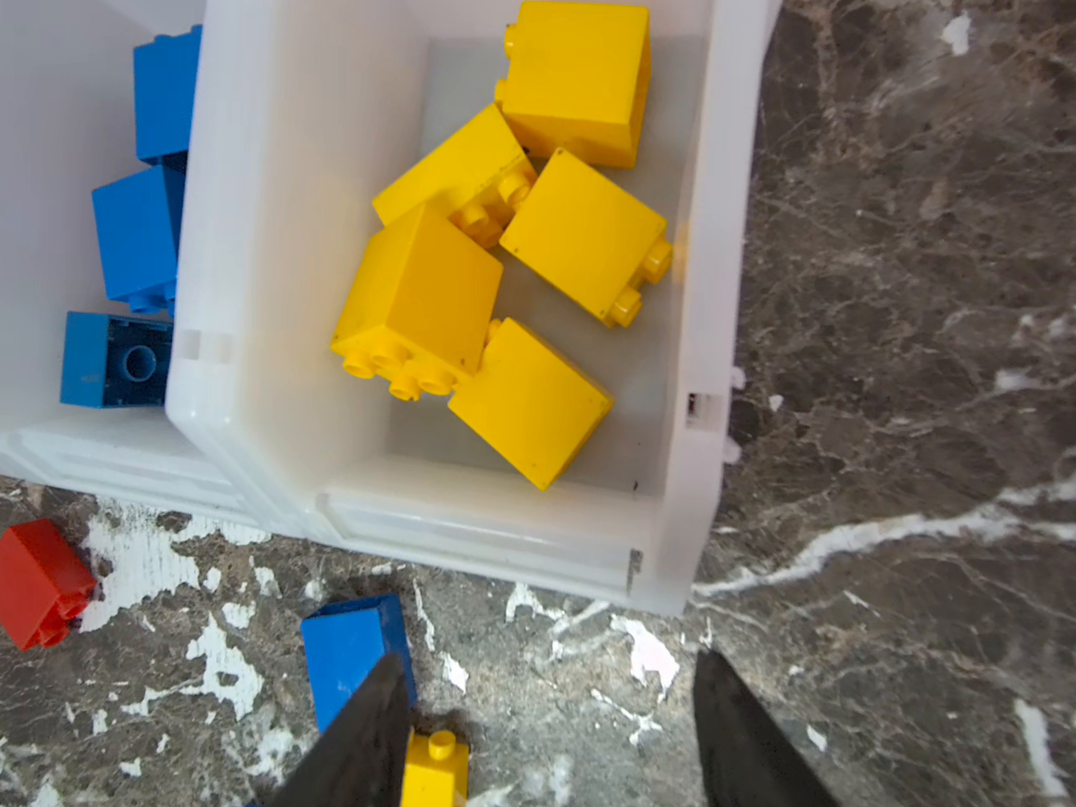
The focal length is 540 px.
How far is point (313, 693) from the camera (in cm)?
19.3
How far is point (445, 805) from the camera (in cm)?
18.2
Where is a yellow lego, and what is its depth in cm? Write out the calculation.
Location: (580, 233)
Edge pixels: (557, 288), (625, 192)
Span in the image = √((625 - 557)² + (288 - 192)²) = 118 px
True span ≈ 3.2 cm
Distance = focal length × true span / span in the image = 540 × 3.2 / 118 = 14.6 cm
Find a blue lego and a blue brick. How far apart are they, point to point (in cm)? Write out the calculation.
Blue lego: at (351, 633), depth ≈ 19.0 cm
Blue brick: at (170, 57), depth ≈ 18.8 cm
Gap across the image ≈ 19.9 cm
Depth gap = 19.0 - 18.8 = 0.2 cm
Total distance = √(gap across the image² + depth gap²) = √(19.9² + 0.2²) = 19.9 cm
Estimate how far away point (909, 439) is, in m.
0.17
